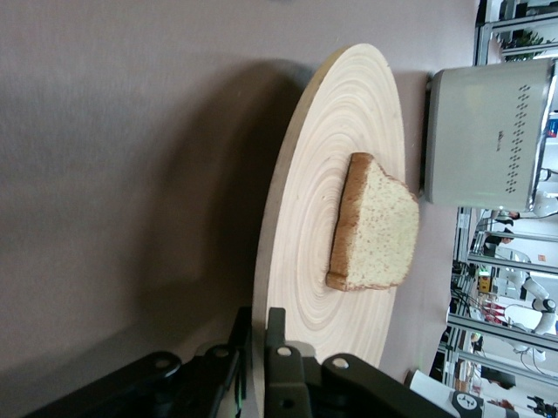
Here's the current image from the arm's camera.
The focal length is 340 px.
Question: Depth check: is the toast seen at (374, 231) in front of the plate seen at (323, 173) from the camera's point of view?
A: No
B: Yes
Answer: A

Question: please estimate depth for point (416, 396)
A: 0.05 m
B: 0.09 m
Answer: B

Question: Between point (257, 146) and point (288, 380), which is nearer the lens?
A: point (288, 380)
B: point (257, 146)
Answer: A

